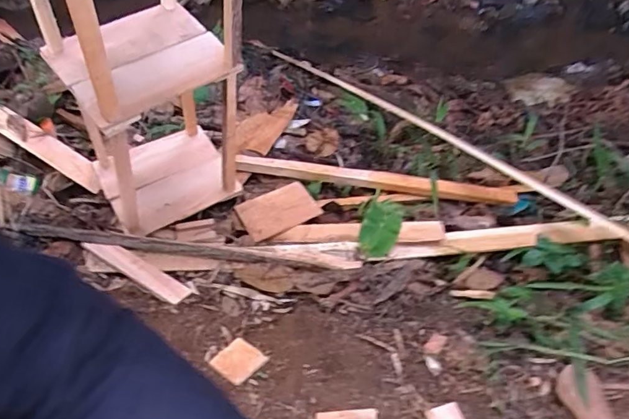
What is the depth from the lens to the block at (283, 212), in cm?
102.1
